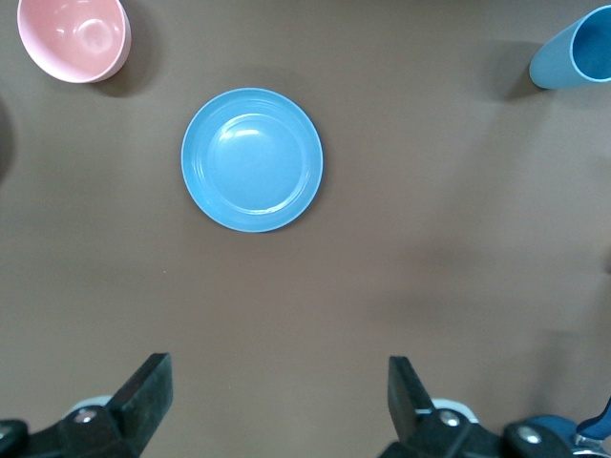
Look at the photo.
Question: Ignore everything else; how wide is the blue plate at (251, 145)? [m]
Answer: approx. 0.199 metres

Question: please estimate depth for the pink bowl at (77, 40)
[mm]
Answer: approx. 505 millimetres

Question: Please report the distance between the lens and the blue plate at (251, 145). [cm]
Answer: approx. 53.1 centimetres

